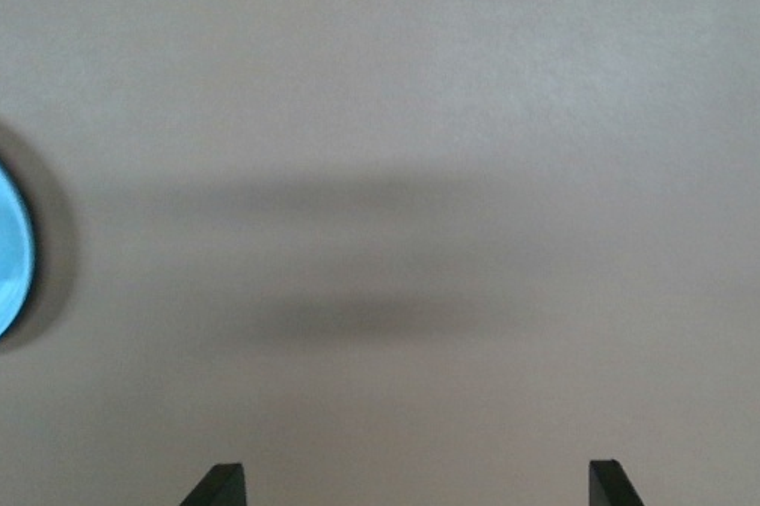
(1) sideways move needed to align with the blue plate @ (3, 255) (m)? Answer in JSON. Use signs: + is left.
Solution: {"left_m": 0.330}
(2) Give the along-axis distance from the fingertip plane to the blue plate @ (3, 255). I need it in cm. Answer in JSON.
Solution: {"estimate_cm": 28.2}
